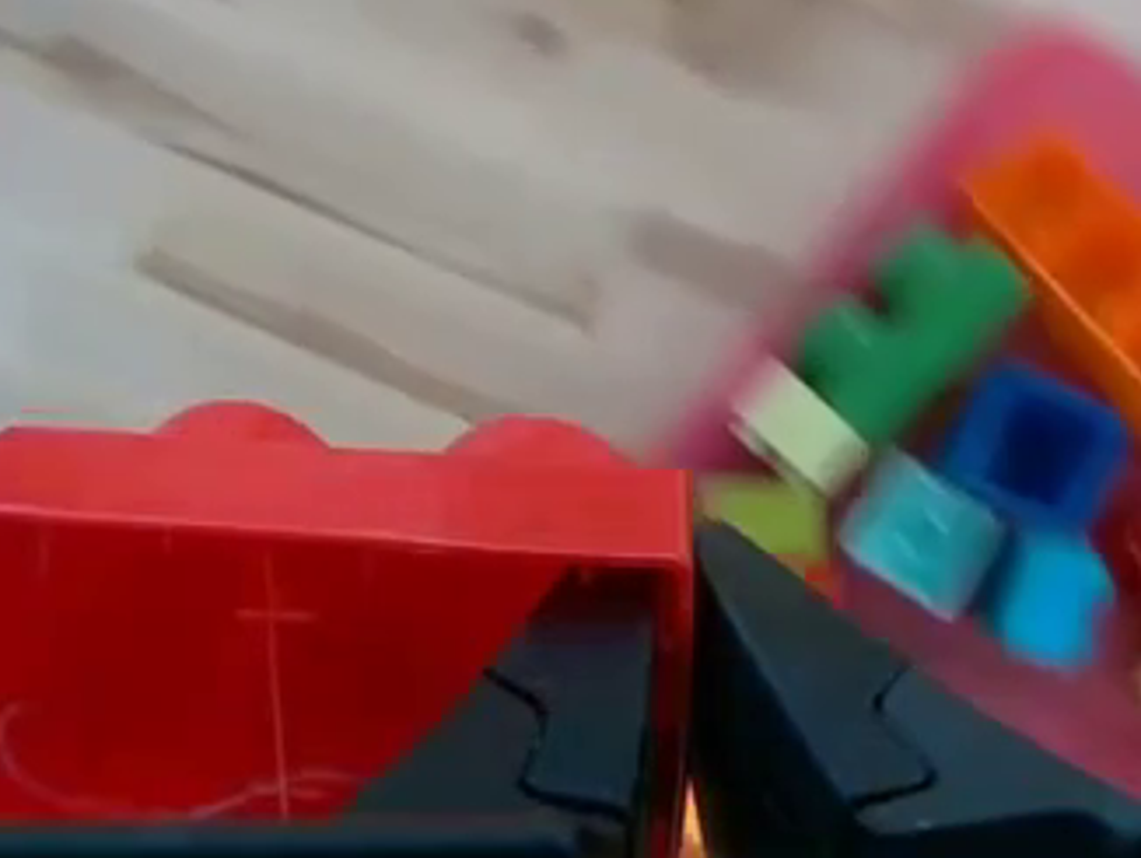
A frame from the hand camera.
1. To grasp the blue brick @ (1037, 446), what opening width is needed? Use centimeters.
Approx. 4 cm
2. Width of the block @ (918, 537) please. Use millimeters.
Approx. 40 mm
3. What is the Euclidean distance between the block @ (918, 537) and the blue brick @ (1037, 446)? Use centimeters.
Approx. 4 cm
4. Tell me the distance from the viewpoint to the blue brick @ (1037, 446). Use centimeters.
Approx. 31 cm
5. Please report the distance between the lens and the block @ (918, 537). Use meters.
Approx. 0.33 m
